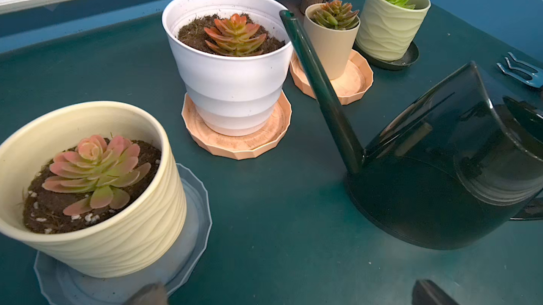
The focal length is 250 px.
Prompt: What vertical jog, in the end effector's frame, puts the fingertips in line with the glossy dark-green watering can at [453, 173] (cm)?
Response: 2.4 cm down.

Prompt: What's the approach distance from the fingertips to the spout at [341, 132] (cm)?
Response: ~14.9 cm.

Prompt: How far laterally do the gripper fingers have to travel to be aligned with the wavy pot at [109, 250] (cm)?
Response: 11.9 cm to the left.

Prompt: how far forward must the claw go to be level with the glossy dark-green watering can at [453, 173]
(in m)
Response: ~0.101 m.

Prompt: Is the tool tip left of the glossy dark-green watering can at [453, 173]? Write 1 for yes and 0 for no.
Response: 1

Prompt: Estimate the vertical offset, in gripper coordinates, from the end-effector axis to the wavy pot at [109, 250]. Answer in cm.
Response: 5.0 cm down.

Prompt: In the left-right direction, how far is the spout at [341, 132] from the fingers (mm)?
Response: 47 mm to the right.

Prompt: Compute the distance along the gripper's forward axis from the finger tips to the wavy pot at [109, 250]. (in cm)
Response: ~5.6 cm.

